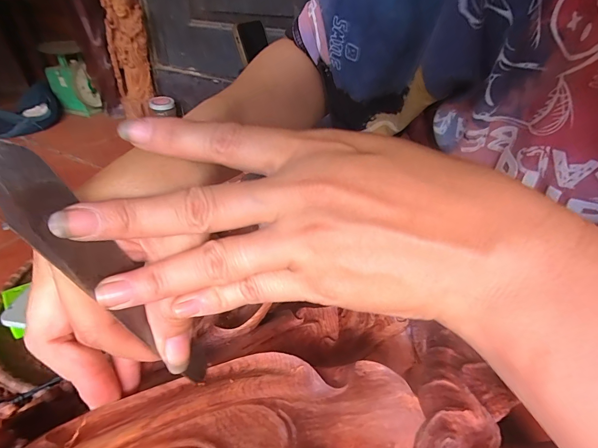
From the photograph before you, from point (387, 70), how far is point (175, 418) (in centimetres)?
26.3

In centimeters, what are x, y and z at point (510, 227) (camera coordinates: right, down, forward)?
(6.5, 0.1, 10.7)

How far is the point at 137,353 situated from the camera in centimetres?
14.1

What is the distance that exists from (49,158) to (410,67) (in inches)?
35.74

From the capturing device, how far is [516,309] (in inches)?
4.07

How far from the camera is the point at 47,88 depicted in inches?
40.68

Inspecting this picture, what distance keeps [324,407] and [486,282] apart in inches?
4.36

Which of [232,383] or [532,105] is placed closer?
[232,383]

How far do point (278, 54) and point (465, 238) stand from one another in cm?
24.7

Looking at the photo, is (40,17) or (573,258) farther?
(40,17)

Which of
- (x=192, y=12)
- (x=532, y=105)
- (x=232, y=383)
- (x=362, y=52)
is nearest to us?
(x=232, y=383)

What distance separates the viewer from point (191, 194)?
12.9cm

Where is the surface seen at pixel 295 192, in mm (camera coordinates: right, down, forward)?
(-2, -11, 123)

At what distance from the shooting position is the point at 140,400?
0.154 meters

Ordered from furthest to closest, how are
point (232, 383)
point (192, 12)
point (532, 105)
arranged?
point (192, 12) > point (532, 105) > point (232, 383)

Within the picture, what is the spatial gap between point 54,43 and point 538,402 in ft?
4.272

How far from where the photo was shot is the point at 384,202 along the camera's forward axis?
0.116 metres

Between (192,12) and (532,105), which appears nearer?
(532,105)

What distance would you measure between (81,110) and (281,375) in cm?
118.4

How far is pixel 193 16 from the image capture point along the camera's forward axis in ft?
2.804

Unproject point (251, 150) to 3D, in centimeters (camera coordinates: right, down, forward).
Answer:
(-1.9, -2.9, 13.2)

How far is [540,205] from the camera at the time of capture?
0.111m

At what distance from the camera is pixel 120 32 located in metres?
0.860
